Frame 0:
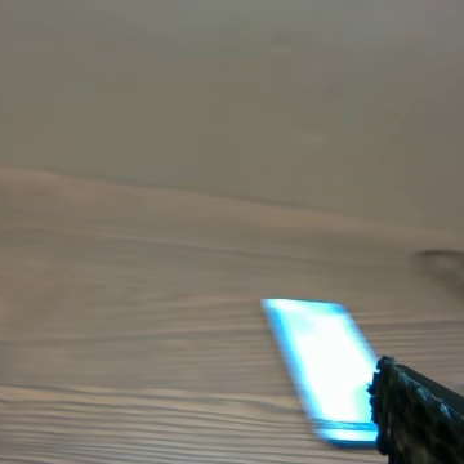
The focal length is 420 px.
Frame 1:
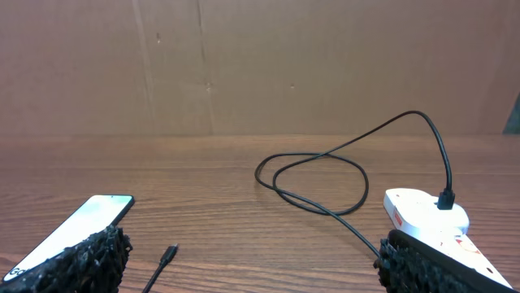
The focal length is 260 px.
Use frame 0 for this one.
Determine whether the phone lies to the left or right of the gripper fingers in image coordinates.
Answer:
Right.
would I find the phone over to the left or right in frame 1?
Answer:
Left.
